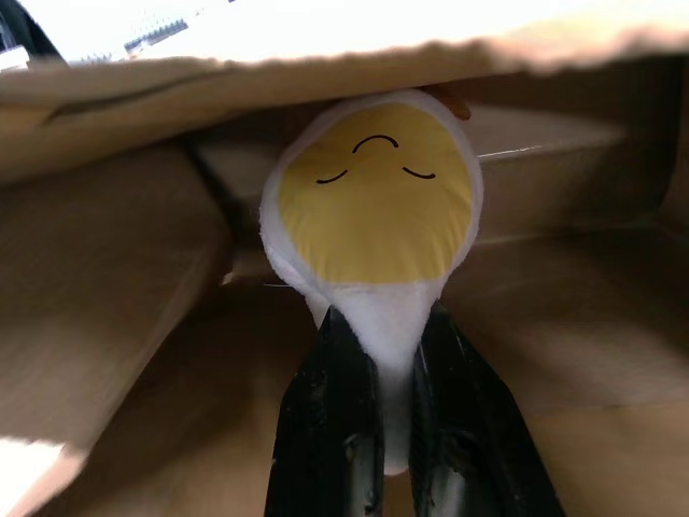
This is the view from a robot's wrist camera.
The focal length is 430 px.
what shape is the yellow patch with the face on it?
It's roughly round, with a flatter edge nearest the gripper.
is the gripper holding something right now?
Yes, it is.
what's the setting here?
Inside a brown paper bag or cardboard box.
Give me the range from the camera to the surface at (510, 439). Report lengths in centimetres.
Roughly 6.1 centimetres
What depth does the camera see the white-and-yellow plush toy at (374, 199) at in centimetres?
Roughly 8.1 centimetres
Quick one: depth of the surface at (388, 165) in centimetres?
Roughly 8.7 centimetres
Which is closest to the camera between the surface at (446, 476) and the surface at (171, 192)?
The surface at (446, 476)
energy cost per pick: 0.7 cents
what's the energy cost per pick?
The energy cost is 0.7 cents per pick.
